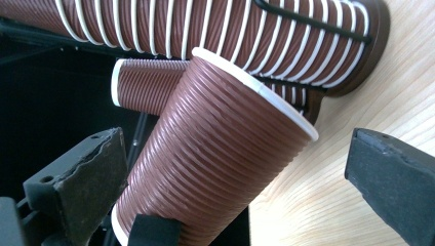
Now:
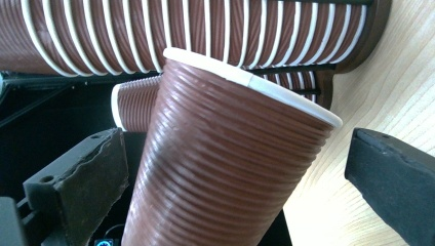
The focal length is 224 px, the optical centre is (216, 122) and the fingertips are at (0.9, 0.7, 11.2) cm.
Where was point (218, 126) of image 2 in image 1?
[228, 117]
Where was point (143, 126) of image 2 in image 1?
[138, 105]
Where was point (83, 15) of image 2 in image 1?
out of view
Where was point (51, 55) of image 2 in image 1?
[69, 17]
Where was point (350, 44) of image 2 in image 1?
[343, 74]
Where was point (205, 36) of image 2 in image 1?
[220, 35]
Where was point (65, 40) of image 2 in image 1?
[87, 6]
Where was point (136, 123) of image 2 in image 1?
[133, 101]
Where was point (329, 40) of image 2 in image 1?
[327, 66]
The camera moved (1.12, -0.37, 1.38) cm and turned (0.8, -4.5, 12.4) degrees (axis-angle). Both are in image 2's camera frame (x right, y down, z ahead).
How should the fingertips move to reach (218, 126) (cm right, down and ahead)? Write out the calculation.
In image 1: (228, 117)
Lens distortion: small
With the camera's turn undone = (228, 117) rotated by (-0.8, 4.5, -12.4) degrees = (245, 116)
Parallax in x = 245 - 218 = 27 px
Pixels from centre = 245 - 216 = 29 px
Depth = (focal length * move right - pixels from centre * move ahead) / parallax = (224 * 1.12 - 29 * 1.38) / 27 = (250.88 - 40.02) / 27 = 210.86 / 27 = 7.8 cm
Right of the camera = (x - centre x) * depth / focal length = (218 - 216) * 7.8 / 224 = 0.1 cm
Down from the camera = (y - centre y) * depth / focal length = (126 - 122) * 7.8 / 224 = 0.1 cm
Offset = (right, down, depth) - fingertips = (0.1, 0.1, 7.8) - (0.9, 0.7, 11.2) = (-0.8, -0.6, -3.4) cm
Between the fingers? maybe
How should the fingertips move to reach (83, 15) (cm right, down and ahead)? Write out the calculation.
In image 1: out of view, so can't triangulate
Depth ≈ 16.3 cm
Right of the camera ≈ -9.8 cm
Down from the camera ≈ -7.9 cm
Offset = (right, down, depth) - fingertips = (-9.8, -7.9, 16.3) - (0.9, 0.7, 11.2) = (-10.7, -8.6, 5.1) cm
Between the fingers? no
